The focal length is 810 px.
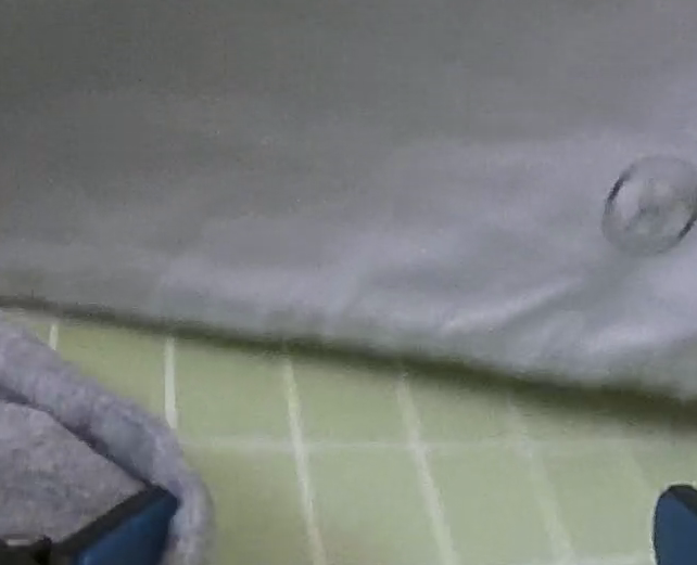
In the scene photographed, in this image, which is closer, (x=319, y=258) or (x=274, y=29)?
(x=274, y=29)

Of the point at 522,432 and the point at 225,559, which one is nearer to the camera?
the point at 225,559

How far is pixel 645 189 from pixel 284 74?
0.344 ft

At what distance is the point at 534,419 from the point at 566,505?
34 mm

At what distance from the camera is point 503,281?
0.234 metres

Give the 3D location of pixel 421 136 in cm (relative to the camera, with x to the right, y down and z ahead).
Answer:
(1.9, -4.0, 21.7)

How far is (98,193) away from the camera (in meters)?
0.223

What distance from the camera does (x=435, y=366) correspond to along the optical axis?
0.862 ft

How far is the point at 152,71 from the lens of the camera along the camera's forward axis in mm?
201

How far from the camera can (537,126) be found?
213mm

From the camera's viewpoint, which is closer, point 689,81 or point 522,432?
point 689,81

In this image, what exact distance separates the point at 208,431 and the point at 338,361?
0.167 feet

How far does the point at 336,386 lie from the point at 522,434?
0.061m

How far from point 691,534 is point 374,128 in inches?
5.52

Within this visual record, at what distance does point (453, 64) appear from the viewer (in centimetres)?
20.5

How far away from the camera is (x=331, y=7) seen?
19.4 centimetres

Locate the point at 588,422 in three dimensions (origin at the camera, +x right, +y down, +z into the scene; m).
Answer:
(0.079, 0.047, 0.259)

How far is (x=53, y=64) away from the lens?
0.196m

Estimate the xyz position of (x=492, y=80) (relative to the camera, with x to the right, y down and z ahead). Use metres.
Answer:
(0.037, -0.053, 0.207)

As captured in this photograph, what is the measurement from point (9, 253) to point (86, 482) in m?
0.104

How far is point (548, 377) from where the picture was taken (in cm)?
27.2
